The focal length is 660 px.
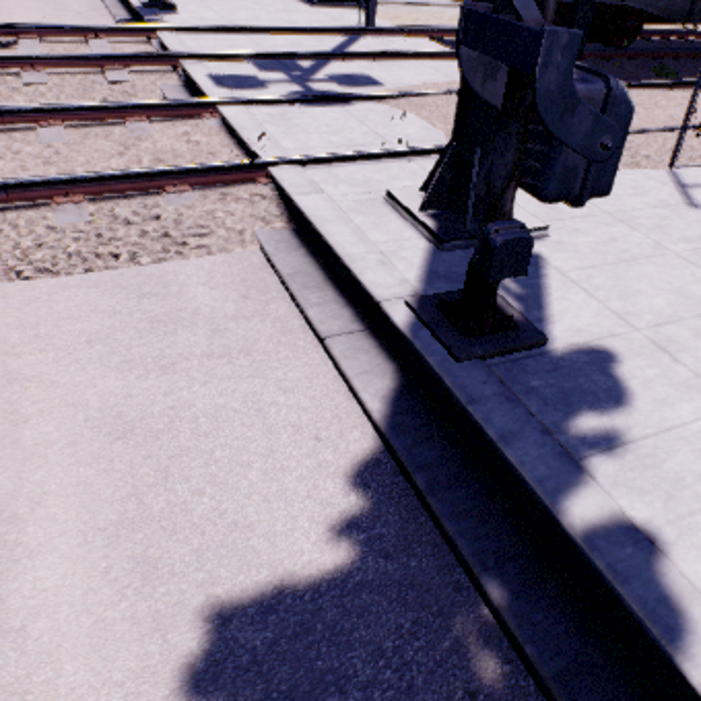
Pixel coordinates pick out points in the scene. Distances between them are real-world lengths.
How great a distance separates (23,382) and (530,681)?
3122 mm

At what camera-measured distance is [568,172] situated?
3.54 meters

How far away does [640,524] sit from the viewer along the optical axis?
315 centimetres

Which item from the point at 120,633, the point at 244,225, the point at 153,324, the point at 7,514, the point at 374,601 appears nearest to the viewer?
the point at 120,633

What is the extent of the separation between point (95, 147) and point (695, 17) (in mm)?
12382

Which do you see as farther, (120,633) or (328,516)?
(328,516)

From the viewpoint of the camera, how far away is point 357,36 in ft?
40.6

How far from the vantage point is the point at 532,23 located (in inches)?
121

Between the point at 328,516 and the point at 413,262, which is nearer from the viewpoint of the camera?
the point at 328,516

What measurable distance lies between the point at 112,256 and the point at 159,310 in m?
0.84

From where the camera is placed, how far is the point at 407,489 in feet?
11.7

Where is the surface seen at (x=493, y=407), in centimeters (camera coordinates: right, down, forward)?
(80, 29, 370)

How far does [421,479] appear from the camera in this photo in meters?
3.54

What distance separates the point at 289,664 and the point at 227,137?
233 inches

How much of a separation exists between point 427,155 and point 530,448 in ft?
14.5

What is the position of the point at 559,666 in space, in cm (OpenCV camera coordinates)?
(85, 124, 280)

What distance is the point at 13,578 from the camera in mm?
3031

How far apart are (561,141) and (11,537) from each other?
3257mm

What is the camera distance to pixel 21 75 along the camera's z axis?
855cm

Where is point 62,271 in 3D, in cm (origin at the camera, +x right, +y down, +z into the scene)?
(-215, -63, 501)

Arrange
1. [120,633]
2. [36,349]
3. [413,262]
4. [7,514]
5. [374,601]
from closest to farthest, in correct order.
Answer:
[120,633] → [374,601] → [7,514] → [36,349] → [413,262]

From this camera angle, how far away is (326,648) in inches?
113
